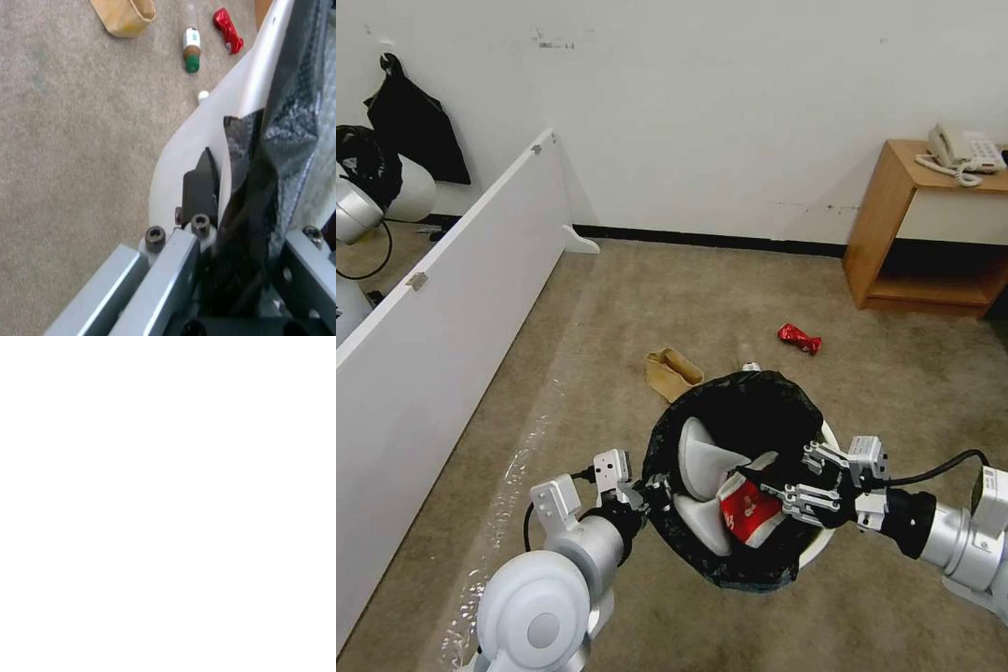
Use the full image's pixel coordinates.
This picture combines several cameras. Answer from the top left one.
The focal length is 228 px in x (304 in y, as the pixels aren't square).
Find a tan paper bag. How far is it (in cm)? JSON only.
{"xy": [124, 16], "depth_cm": 50.6}
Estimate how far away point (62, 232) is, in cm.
37.1
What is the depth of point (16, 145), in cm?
36.0
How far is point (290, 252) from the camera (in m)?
0.082
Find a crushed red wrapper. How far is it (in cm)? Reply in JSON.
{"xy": [228, 29], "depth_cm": 78.8}
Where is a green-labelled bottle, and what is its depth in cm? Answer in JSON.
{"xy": [191, 48], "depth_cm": 63.4}
